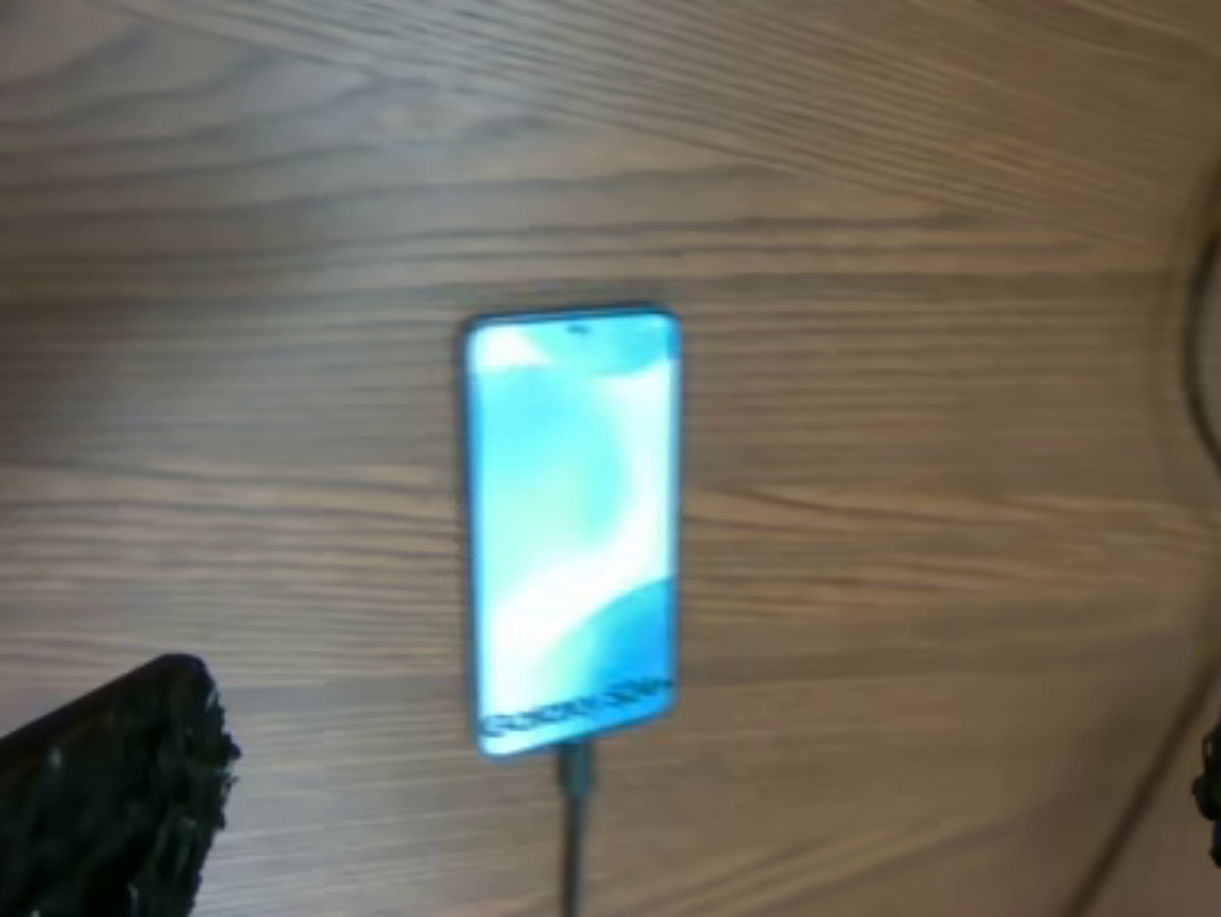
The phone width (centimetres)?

7.5 centimetres

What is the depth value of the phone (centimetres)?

35.1 centimetres

